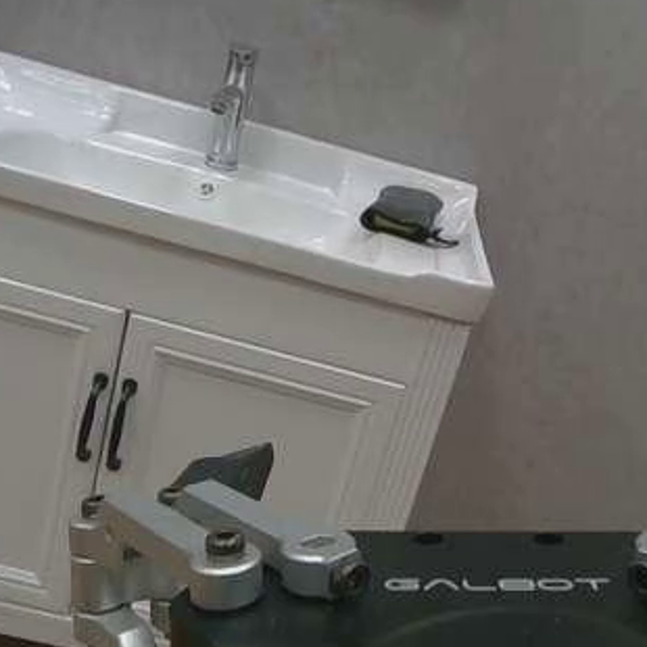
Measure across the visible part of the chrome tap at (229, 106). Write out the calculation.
True size ≈ 19.1 cm
Opposite edges: (216, 168), (242, 46)
Apparent size = sqrt((242 - 216)^2 + (168 - 46)^2) = 125 px
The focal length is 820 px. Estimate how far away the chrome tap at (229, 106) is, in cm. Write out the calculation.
Distance from the camera = focal length * true size / apparent size = 820 * 19.1 / 125 = 125.3 cm
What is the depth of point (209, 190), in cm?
122.6
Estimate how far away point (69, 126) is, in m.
1.236
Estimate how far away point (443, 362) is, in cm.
95.3
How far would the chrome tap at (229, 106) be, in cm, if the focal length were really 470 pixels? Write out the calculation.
Distance from the camera = focal length * true size / apparent size = 470 * 19.1 / 125 = 71.8 cm
